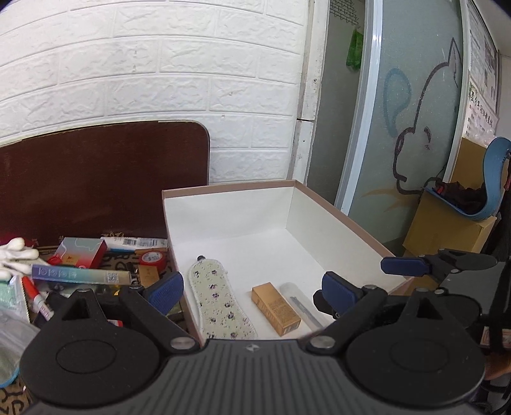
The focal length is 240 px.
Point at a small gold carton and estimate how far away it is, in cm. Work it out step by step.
Pixel: (275, 305)
Edges: (264, 316), (285, 300)
Apparent span = sqrt((285 - 264)^2 + (316 - 300)^2) = 26 px
True span: about 3.7 cm
Depth = focal length * true span / apparent span = 240 * 3.7 / 26 = 34.2 cm
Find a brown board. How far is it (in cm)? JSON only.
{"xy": [96, 179], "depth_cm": 35.1}
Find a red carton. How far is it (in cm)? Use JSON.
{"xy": [81, 252], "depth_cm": 32.0}
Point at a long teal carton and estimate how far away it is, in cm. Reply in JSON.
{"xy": [80, 275], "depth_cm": 24.3}
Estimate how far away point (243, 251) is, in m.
0.447
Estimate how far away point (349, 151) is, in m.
0.578
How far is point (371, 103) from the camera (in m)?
0.509
